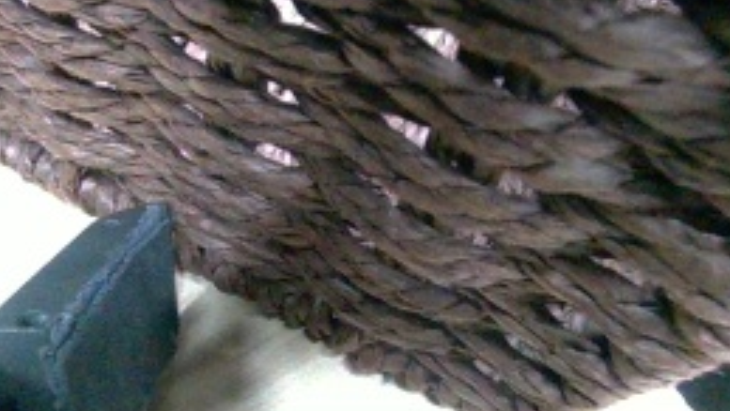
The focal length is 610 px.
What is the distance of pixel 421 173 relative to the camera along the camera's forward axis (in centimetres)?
6.2

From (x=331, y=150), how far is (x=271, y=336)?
49 millimetres

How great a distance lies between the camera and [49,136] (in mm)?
98

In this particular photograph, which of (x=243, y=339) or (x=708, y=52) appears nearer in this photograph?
(x=708, y=52)

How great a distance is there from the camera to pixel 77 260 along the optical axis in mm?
70

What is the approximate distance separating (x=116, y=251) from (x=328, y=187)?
2.7cm

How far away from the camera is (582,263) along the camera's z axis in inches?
2.42

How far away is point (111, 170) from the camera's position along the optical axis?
9.9 cm

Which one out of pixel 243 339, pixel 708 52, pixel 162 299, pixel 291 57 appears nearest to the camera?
pixel 708 52

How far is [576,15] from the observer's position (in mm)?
38

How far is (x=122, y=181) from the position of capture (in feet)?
0.33

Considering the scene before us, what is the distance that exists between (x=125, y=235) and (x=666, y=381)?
6.4cm

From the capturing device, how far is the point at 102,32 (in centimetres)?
7.6

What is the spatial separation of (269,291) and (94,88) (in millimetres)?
42

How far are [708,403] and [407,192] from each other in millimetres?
53

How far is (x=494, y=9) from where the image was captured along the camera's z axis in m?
0.04

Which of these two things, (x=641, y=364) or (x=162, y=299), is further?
(x=162, y=299)

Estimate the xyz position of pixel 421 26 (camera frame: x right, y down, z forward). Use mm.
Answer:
(4, -14, 47)

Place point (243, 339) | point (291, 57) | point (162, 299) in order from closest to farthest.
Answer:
1. point (291, 57)
2. point (162, 299)
3. point (243, 339)

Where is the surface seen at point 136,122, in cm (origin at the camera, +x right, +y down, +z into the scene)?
(-3.3, -1.2, 8.7)

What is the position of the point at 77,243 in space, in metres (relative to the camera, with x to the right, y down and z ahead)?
(-0.035, 0.005, 0.074)
